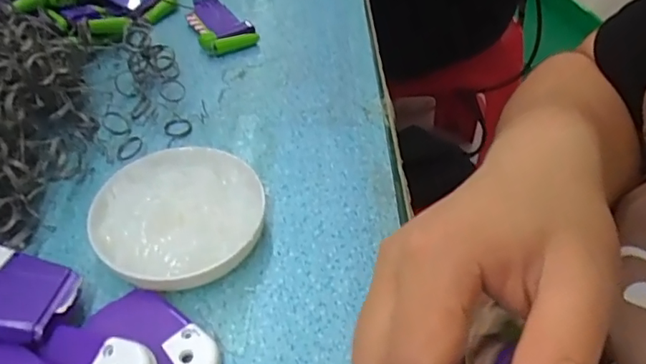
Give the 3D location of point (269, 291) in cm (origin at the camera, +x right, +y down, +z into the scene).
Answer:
(-2.7, 5.6, 27.6)

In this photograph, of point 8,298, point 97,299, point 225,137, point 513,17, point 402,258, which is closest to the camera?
point 402,258

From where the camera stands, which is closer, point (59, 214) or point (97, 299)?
point (97, 299)

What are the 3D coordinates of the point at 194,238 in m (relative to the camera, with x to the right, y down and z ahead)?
(-0.065, 0.028, 0.272)

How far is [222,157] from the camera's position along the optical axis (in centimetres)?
31.8

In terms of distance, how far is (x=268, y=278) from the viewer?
0.281 meters

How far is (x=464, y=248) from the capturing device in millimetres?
165

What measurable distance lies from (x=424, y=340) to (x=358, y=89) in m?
0.265

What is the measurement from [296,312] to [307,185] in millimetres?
86

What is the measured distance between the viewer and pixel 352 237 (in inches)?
11.82

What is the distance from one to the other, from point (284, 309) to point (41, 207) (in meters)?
0.158

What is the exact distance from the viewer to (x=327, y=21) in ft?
1.499

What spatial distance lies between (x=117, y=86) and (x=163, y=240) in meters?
0.170

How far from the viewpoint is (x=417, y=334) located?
160 millimetres

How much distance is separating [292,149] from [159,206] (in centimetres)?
9.9

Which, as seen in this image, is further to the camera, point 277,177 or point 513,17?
point 513,17

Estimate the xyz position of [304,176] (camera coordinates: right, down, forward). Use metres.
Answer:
(-0.011, -0.003, 0.333)

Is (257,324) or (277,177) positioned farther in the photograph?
(277,177)

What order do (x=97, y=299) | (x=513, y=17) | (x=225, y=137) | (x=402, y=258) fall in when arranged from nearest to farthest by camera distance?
(x=402, y=258)
(x=97, y=299)
(x=225, y=137)
(x=513, y=17)

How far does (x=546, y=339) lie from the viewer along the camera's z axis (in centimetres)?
15.1

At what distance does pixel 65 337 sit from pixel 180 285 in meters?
0.054

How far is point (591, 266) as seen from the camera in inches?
6.46

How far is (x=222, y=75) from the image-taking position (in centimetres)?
40.6
